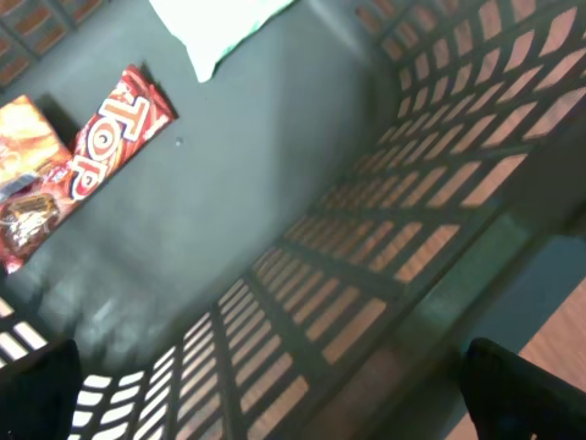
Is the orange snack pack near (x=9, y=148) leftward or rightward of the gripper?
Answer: left
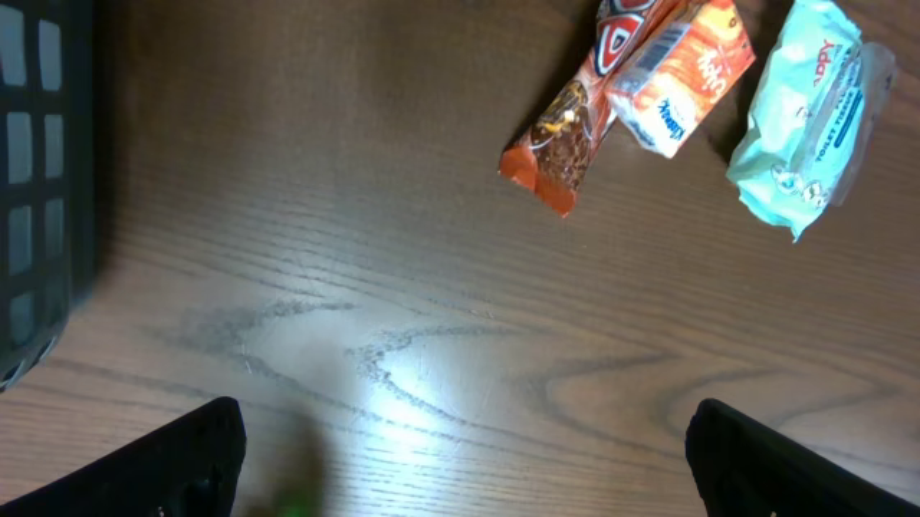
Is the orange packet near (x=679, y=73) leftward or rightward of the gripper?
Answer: right
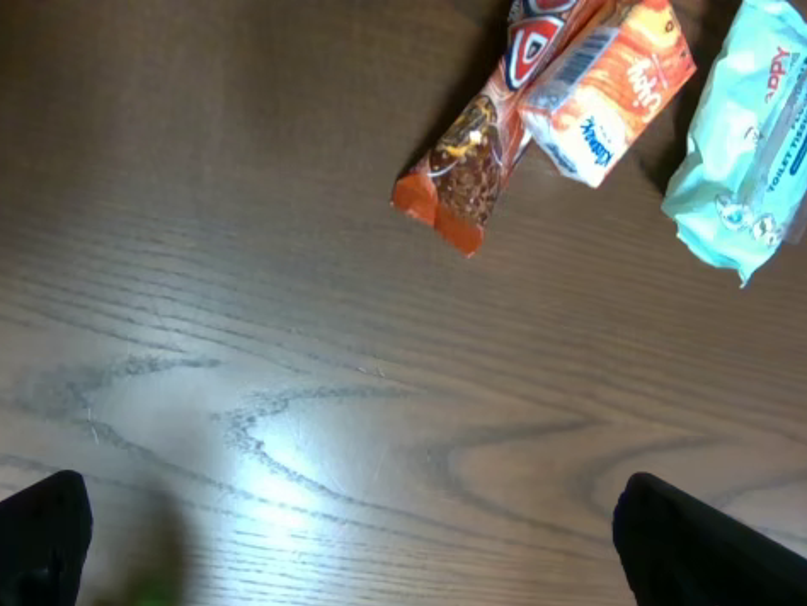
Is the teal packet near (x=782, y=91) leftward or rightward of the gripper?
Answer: right
